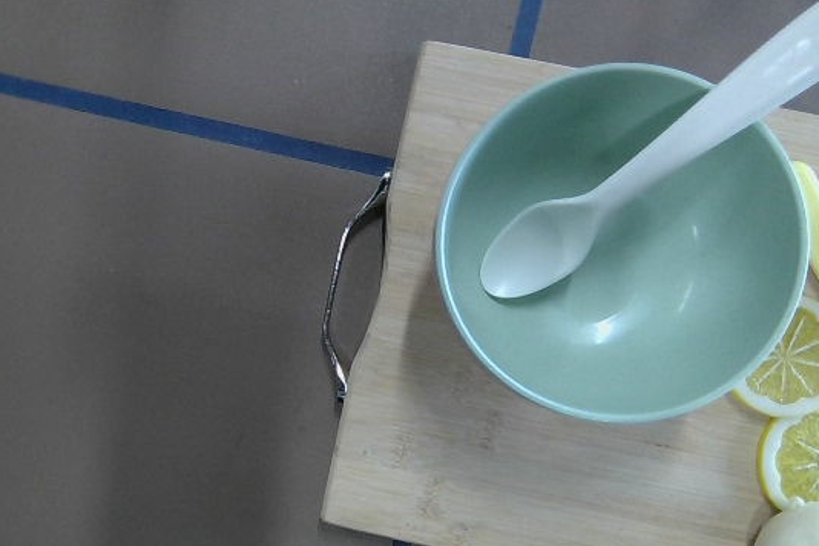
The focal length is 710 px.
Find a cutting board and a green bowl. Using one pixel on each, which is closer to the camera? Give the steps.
Cutting board: at (448, 462), depth ≈ 34.7 cm
Green bowl: at (684, 293), depth ≈ 30.7 cm
Compare the depths: 30.7 < 34.7
Closer: green bowl
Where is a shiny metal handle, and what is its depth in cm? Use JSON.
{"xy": [378, 198], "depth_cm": 35.3}
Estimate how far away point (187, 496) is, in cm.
36.3
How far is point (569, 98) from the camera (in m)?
0.282
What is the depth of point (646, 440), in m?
0.344
